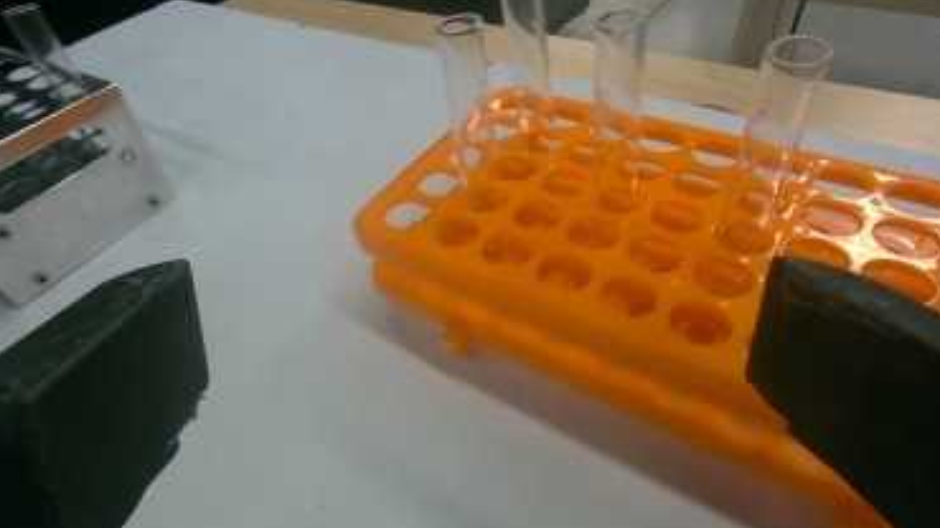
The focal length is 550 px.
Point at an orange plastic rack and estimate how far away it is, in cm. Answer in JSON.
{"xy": [611, 295], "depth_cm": 18.2}
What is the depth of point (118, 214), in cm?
30.4
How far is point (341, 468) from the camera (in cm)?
20.0
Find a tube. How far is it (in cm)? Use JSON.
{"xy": [799, 54], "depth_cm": 14.4}
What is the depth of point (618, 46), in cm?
16.5
